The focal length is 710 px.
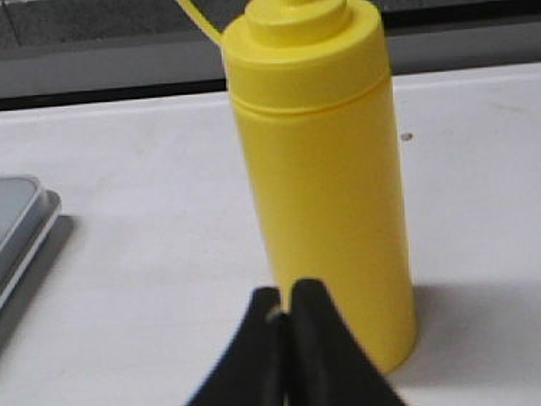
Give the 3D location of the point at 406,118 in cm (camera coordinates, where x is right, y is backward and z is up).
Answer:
(9.8, -50.7, 6.1)

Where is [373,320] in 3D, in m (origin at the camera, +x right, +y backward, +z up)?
(0.045, -0.315, -0.051)

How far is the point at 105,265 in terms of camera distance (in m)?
0.431

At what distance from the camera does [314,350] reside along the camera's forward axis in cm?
9.2

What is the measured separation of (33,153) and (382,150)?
0.363 m

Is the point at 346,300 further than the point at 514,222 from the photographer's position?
No

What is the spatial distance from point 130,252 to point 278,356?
357mm

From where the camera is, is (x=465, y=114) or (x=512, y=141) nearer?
(x=512, y=141)

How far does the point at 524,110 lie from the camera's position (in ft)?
1.607

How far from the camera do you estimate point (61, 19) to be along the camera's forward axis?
0.571 meters

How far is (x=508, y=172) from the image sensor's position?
43.8 cm

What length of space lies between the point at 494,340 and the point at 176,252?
19.0cm

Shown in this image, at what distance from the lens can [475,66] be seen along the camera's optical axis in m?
0.564

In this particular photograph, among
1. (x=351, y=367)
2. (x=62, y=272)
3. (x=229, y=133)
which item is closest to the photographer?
(x=351, y=367)

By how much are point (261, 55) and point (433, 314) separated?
6.88 inches

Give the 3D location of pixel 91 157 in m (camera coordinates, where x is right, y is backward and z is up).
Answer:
(-0.135, -0.538, 0.034)

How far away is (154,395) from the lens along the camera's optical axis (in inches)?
13.74

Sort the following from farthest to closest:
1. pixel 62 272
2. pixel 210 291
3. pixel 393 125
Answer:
pixel 62 272 > pixel 210 291 > pixel 393 125

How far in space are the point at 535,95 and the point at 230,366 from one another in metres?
0.465

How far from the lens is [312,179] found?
27.2 cm

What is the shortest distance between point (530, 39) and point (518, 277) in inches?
9.92

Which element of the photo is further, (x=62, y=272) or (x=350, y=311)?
(x=62, y=272)

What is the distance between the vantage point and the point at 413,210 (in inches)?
16.71
